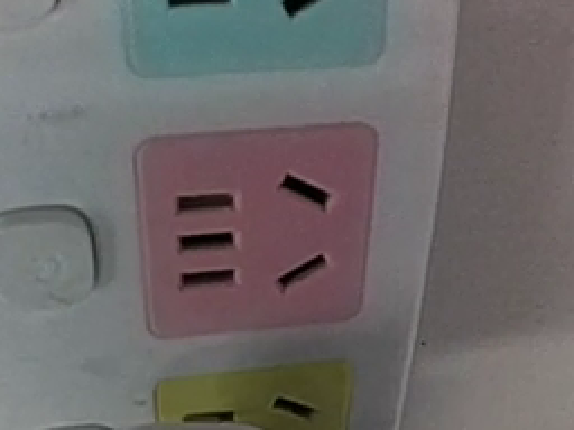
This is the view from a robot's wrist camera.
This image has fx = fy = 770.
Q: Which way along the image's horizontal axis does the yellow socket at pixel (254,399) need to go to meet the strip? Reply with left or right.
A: left
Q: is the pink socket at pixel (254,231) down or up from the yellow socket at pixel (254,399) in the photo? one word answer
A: up
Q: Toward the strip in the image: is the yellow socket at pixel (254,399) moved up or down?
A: up
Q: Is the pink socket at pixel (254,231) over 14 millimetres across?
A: yes
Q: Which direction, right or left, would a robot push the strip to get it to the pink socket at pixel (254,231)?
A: right
